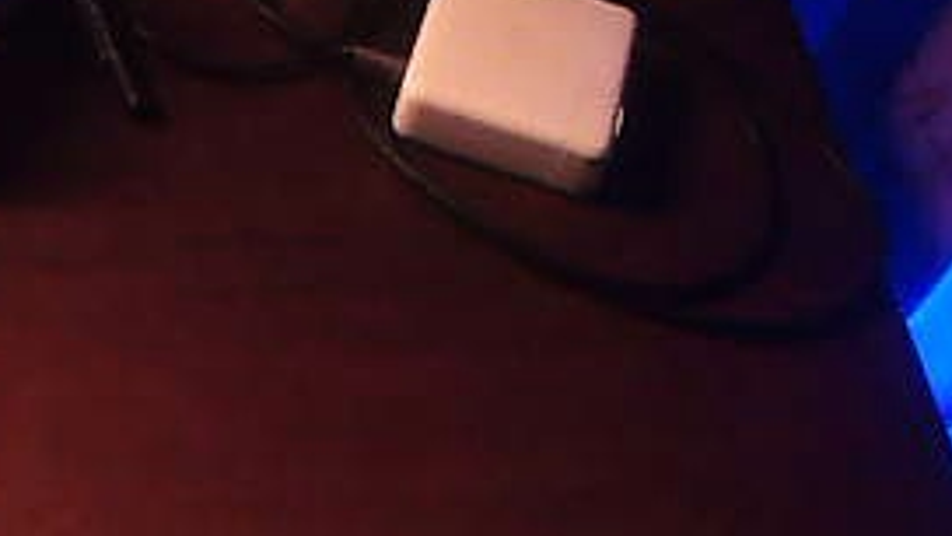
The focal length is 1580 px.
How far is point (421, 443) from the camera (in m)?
0.52
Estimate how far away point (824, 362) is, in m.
0.57
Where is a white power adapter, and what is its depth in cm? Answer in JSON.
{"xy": [519, 64], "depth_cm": 58.2}
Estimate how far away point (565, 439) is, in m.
0.53
